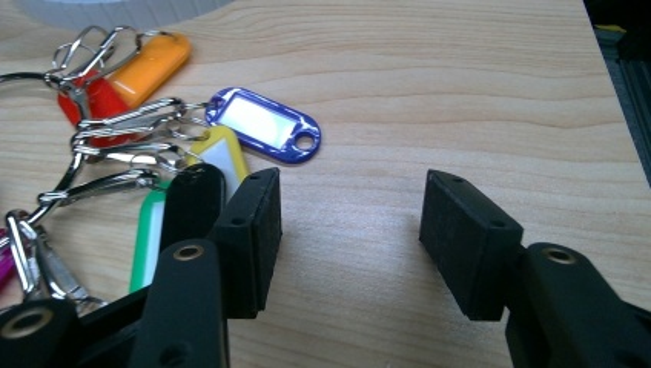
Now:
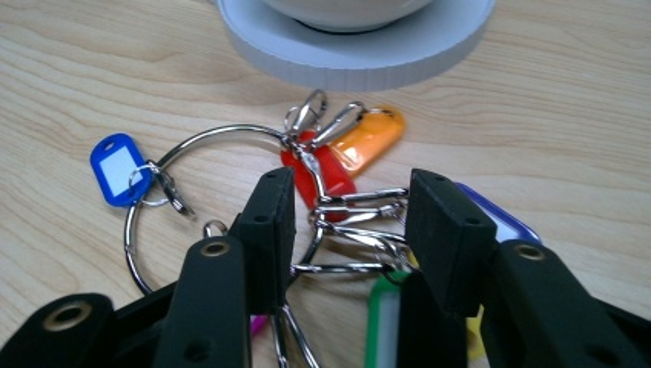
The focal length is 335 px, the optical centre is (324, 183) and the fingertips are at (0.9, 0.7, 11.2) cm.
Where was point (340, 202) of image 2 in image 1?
[103, 125]
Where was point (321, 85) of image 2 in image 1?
[105, 24]
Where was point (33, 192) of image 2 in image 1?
out of view
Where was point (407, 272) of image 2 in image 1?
[176, 178]
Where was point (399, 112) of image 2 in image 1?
[187, 37]
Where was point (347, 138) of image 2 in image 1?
[127, 69]
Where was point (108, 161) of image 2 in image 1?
out of view
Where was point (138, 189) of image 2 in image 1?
out of view
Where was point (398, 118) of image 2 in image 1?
[182, 41]
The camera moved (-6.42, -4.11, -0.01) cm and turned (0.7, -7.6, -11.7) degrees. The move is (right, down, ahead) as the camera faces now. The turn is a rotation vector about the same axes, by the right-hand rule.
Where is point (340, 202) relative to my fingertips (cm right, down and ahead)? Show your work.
Match in image 1: (103, 125)
Lens distortion: small
With the camera's turn undone = (103, 125) rotated by (-0.7, 7.6, 11.7) degrees = (176, 97)
Disparity in x = 176 - 340 = -164 px
Pixels from centre = 176 - 324 = -148 px
Depth = (focal length * move right - pixels from centre * move ahead) / disparity = (335 * (-6.42) - (-148) * (-0.01)) / (-164) = (-2150.7 - 1.48) / (-164) = -2152.18 / (-164) = 13.1 cm
Right of the camera = (x - centre x) * depth / focal length = (340 - 324) * 13.1 / 335 = 0.6 cm
Down from the camera = (y - centre y) * depth / focal length = (202 - 183) * 13.1 / 335 = 0.7 cm
Offset = (right, down, depth) - fingertips = (0.6, 0.7, 13.1) - (0.9, 0.7, 11.2) = (-0.3, 0.0, 1.9) cm
Is that point where the fingertips would close? no
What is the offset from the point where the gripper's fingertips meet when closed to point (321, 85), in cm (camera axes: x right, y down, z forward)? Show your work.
Match in image 1: (105, 24)
Lens distortion: small
With the camera's turn undone = (105, 24) rotated by (-0.7, 7.6, 11.7) degrees = (197, 5)
Disparity in x = 197 - 321 = -124 px
Pixels from centre = 197 - 324 = -127 px
Depth = (focal length * move right - pixels from centre * move ahead) / disparity = (335 * (-6.42) - (-127) * (-0.01)) / (-124) = (-2150.7 - 1.27) / (-124) = -2151.97 / (-124) = 17.4 cm
Right of the camera = (x - centre x) * depth / focal length = (321 - 324) * 17.4 / 335 = -0.2 cm
Down from the camera = (y - centre y) * depth / focal length = (85 - 183) * 17.4 / 335 = -5.1 cm
Offset = (right, down, depth) - fingertips = (-0.2, -5.1, 17.4) - (0.9, 0.7, 11.2) = (-1.1, -5.8, 6.2) cm
Is that point where the fingertips would close? no
